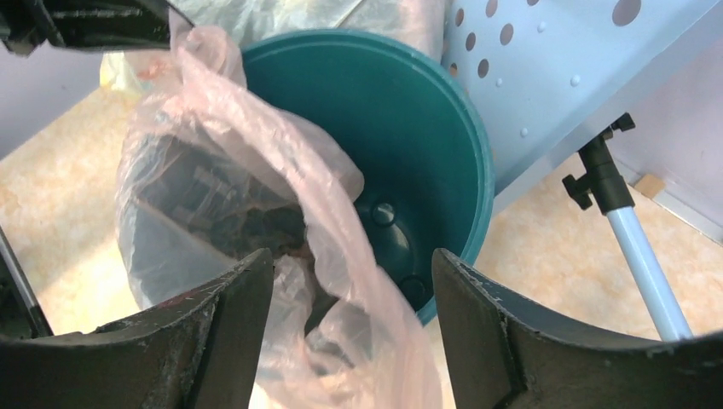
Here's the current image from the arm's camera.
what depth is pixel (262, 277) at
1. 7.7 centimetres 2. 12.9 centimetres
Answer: 2. 12.9 centimetres
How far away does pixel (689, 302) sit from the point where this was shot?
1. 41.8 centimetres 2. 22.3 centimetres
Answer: 1. 41.8 centimetres
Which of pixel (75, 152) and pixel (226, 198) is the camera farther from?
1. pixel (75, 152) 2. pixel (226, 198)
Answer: 1. pixel (75, 152)
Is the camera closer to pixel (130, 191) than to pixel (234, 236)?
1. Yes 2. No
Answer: 1. Yes
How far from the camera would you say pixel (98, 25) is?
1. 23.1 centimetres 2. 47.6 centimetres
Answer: 1. 23.1 centimetres
